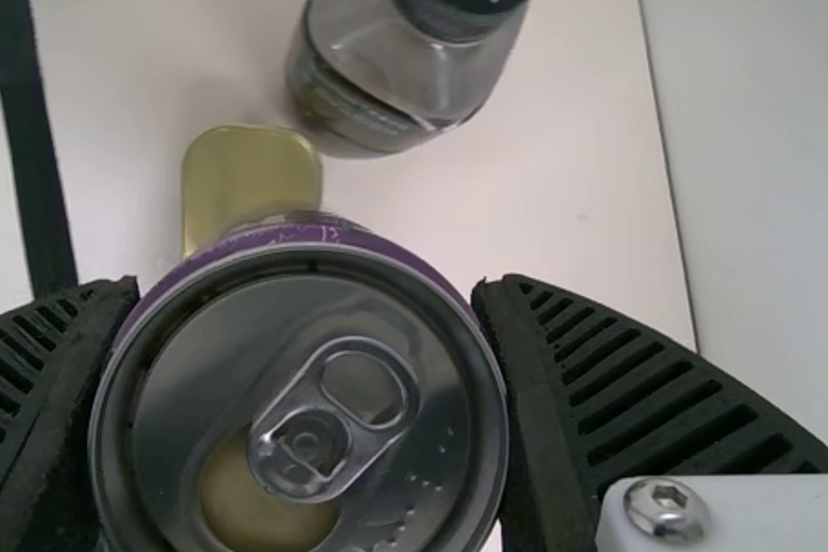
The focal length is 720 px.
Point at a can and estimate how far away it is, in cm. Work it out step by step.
Location: (298, 420)
Edges: (115, 545), (479, 331)
Apparent size = √((479 - 115)² + (545 - 331)²) = 422 px
True size ≈ 5.5 cm
Distance from the camera = focal length × true size / apparent size = 720 × 5.5 / 422 = 9.4 cm
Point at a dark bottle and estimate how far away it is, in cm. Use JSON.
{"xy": [411, 20], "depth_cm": 19.4}
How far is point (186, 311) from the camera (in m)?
0.10
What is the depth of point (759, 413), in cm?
8.0
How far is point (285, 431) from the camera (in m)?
0.09
